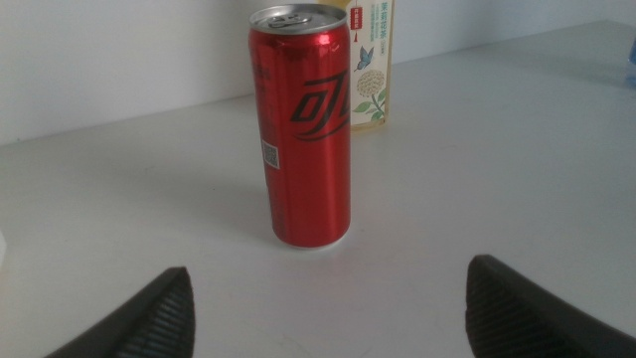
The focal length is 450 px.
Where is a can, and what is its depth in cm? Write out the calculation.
Pixel: (306, 123)
Endpoints: (260, 126), (350, 125)
Apparent size = sqrt((350 - 260)^2 + (126 - 125)^2) = 90 px
True size: about 5.4 cm
Distance = focal length * true size / apparent size = 450 * 5.4 / 90 = 27.0 cm
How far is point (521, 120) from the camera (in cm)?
45.5
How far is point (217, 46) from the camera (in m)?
0.49
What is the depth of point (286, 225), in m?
0.30
